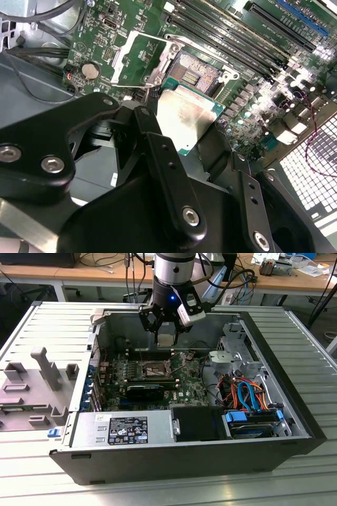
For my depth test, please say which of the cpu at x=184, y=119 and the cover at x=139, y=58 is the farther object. the cover
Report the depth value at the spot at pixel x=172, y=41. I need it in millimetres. 229 mm
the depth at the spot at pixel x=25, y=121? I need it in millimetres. 72 mm
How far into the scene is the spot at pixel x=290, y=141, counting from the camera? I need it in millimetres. 277 mm
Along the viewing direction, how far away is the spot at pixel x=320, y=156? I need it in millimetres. 240 mm
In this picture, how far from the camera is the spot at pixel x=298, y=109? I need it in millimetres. 273 mm
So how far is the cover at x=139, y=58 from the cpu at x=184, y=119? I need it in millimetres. 133 mm
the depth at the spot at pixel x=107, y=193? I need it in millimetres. 69 mm
